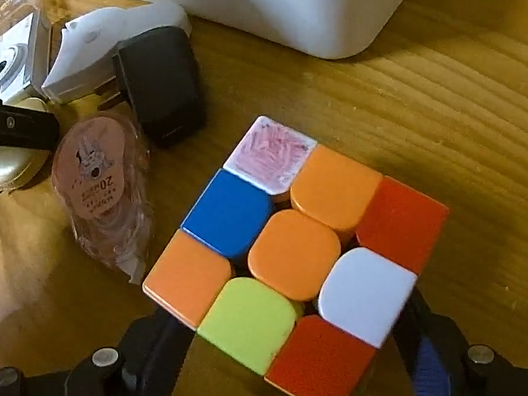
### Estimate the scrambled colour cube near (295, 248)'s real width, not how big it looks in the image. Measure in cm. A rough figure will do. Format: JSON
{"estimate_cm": 5}

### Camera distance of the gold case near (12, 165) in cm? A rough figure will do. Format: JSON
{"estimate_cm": 15}

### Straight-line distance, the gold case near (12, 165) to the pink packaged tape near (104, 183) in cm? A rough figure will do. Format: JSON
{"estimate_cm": 7}

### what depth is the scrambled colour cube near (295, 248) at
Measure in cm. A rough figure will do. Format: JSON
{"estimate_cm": 8}

